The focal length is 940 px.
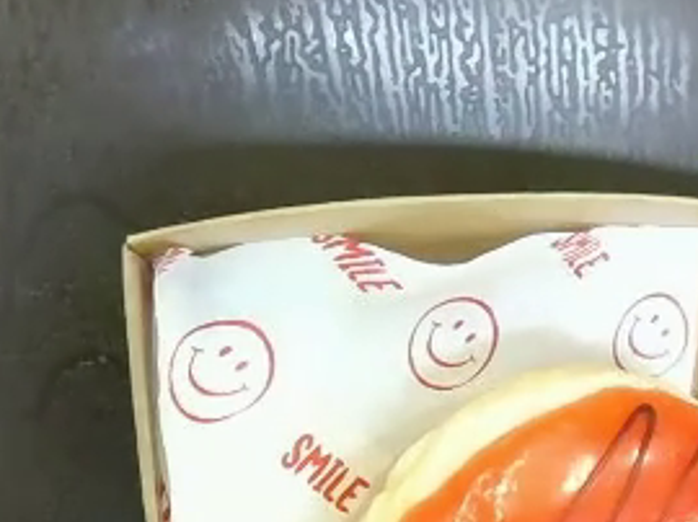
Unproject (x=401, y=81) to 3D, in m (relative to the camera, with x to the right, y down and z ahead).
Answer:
(0.010, -0.032, 0.167)

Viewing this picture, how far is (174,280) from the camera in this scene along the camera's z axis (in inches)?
5.41

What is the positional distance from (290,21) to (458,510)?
88 mm

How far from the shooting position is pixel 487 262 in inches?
6.18

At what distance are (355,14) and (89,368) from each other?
0.083 meters

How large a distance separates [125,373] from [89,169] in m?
0.041

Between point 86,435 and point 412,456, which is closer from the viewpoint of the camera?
point 412,456

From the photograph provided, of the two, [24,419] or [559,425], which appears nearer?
[559,425]

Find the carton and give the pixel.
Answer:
(489, 220)

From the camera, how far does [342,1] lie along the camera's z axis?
0.162 meters

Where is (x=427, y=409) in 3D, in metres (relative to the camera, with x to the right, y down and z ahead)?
(0.014, 0.025, 0.159)

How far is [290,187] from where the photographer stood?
0.559ft

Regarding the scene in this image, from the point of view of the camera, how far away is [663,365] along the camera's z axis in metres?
0.175

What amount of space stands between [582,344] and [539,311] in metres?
0.012

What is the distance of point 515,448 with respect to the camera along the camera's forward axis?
0.485 ft

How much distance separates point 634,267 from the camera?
0.169 meters

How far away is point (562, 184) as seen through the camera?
17.6 centimetres
